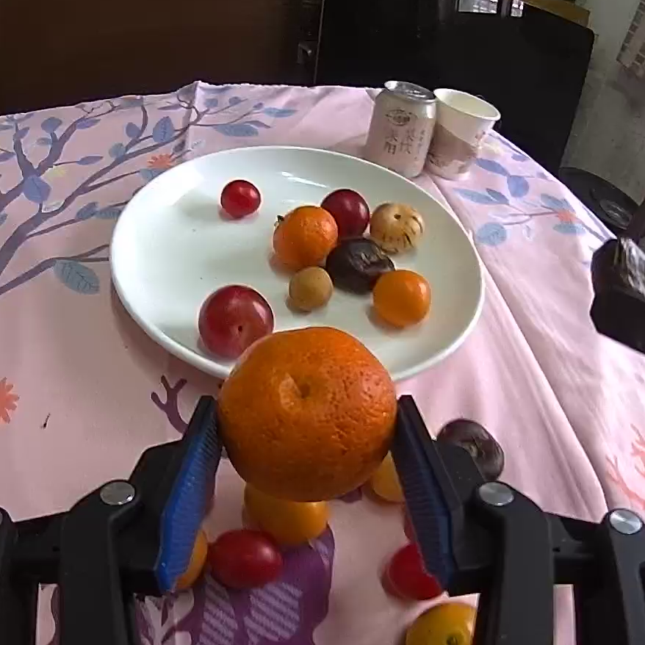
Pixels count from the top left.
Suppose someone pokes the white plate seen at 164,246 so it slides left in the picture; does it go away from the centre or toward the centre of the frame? away from the centre
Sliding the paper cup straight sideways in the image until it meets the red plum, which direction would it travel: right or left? left
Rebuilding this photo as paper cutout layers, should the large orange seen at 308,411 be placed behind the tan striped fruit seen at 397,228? no
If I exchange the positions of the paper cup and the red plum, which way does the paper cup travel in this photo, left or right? left
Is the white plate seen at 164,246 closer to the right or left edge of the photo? left
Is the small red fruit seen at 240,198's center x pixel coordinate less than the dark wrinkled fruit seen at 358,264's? yes
